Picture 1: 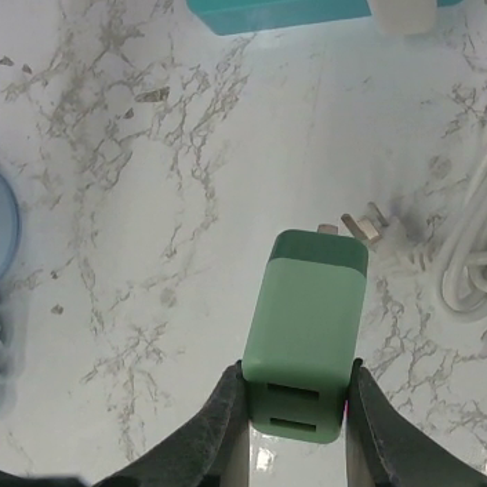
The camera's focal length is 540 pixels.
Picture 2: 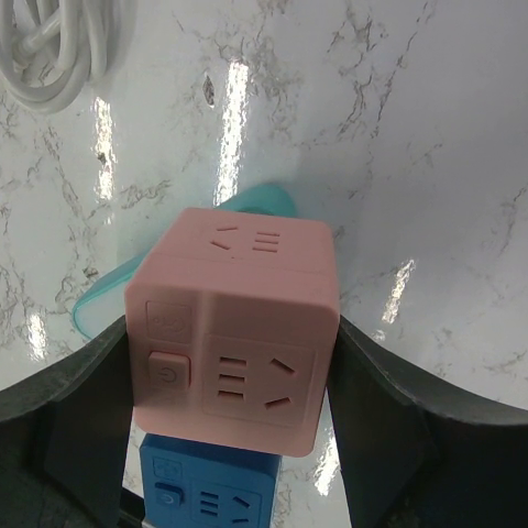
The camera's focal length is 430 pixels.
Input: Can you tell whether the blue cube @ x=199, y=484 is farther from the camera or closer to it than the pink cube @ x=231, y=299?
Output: Farther
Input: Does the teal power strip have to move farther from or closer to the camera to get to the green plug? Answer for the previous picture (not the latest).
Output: Closer
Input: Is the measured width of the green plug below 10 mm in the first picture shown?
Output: No
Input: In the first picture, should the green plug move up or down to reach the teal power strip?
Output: Up
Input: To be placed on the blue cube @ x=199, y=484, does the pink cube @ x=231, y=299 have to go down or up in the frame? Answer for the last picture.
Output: Down
